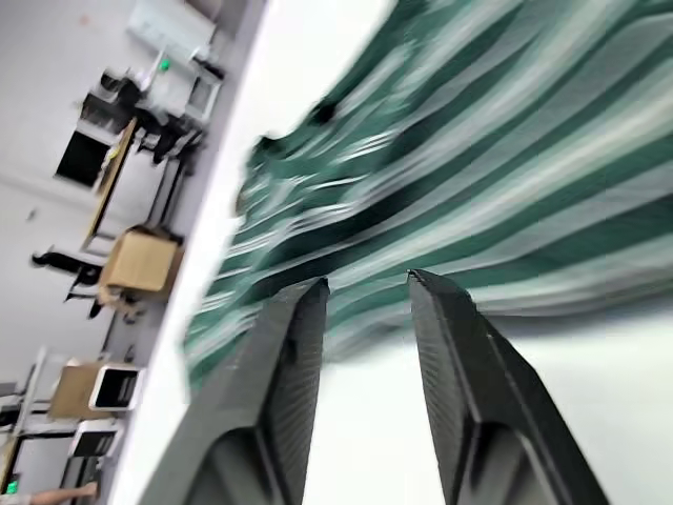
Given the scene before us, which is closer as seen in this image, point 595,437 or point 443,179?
point 595,437

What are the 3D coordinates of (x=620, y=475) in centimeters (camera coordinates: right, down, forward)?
(8.5, 6.3, 9.7)

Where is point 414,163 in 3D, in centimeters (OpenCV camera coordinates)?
(3.8, -6.0, 17.9)

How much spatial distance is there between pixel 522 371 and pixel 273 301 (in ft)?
0.18

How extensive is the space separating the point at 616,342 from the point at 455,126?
122 mm

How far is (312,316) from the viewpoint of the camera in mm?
79

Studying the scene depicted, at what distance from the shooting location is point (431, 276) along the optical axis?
87 mm

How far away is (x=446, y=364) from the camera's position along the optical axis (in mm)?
62

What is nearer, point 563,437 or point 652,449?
point 563,437

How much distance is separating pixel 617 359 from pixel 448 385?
0.08 metres

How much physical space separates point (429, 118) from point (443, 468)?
0.18 meters

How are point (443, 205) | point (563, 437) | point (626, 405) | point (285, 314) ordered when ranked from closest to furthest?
1. point (563, 437)
2. point (285, 314)
3. point (626, 405)
4. point (443, 205)

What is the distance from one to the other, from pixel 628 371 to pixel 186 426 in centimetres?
12.9

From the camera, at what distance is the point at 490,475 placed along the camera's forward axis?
2.19 inches

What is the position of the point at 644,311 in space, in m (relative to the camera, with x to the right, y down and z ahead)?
(0.098, 0.014, 0.104)

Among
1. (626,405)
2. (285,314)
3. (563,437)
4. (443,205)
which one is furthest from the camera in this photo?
(443,205)

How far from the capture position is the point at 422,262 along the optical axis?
15.9 cm

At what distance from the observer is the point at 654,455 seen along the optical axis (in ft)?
0.30

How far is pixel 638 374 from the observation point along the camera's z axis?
10.2 centimetres

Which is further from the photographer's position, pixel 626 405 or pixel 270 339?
pixel 626 405

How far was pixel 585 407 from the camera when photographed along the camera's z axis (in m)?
0.11

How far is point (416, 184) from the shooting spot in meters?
0.17

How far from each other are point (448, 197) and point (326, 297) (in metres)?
0.10
